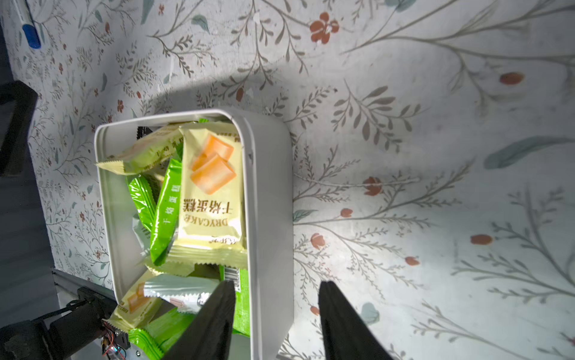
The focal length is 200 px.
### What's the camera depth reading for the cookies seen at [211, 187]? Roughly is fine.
Approximately 12 cm.

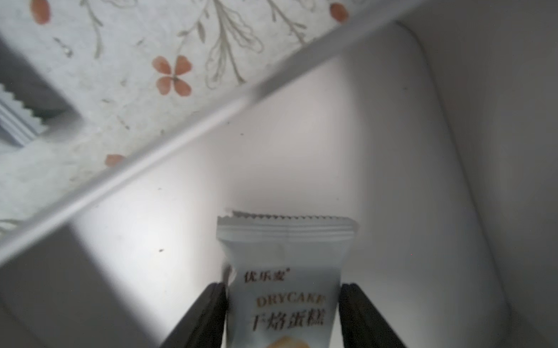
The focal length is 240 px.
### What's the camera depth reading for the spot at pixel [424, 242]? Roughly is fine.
Approximately 12 cm.

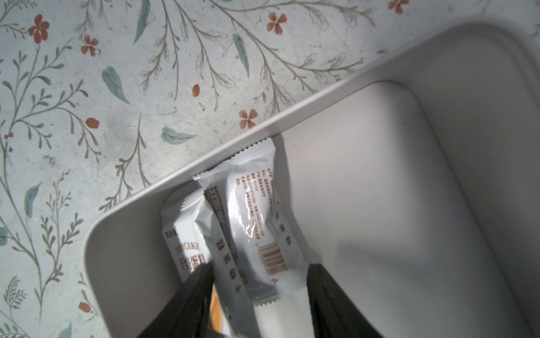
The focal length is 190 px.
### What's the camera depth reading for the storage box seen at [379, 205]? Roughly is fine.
Approximately 12 cm.

